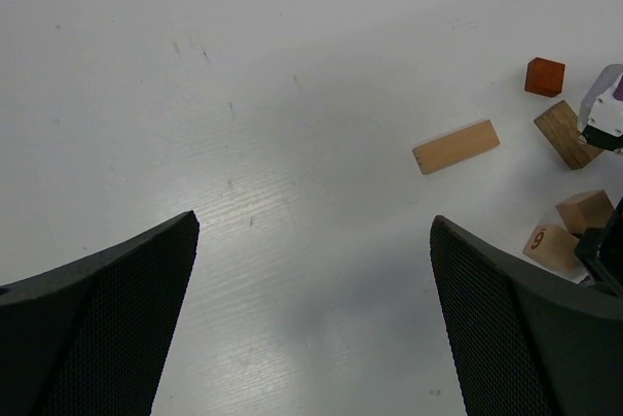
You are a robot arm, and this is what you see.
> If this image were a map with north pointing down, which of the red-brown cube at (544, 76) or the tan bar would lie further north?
the tan bar
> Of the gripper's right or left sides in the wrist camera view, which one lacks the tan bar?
left
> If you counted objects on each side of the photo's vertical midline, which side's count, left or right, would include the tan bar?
right
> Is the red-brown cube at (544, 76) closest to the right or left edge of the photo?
right
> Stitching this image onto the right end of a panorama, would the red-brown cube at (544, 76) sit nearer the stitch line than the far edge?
no
